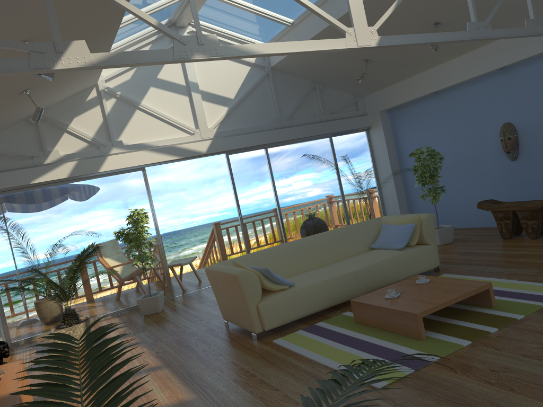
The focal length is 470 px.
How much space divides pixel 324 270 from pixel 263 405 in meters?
2.05

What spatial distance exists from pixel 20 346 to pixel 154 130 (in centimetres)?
340

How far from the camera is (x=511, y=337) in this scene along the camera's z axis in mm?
3107

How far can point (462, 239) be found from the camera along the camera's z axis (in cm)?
662

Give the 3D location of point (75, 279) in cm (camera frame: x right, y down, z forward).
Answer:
(-225, 87, 540)

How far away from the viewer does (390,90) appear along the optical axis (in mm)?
8071

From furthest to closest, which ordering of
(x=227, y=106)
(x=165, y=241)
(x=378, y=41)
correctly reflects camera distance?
(x=165, y=241), (x=227, y=106), (x=378, y=41)

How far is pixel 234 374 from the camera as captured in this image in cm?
349

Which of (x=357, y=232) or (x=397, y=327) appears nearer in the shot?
(x=397, y=327)

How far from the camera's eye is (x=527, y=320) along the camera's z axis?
332 cm

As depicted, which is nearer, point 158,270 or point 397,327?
point 397,327

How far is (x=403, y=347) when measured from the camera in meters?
3.29

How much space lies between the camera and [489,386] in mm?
2549

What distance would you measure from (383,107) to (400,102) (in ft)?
1.37

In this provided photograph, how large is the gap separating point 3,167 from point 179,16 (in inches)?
127

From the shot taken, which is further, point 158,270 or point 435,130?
point 435,130

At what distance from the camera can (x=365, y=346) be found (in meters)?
3.46

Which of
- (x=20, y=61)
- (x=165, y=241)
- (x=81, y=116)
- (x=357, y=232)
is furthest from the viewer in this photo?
(x=165, y=241)

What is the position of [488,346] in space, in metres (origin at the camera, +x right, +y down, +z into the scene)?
(1.41, 0.93, 3.05)

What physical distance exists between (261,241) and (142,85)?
3.02m

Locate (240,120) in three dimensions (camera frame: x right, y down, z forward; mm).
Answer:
(-503, -1354, 7626)

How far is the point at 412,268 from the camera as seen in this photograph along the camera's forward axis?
4.91m

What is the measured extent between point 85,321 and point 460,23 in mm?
5783
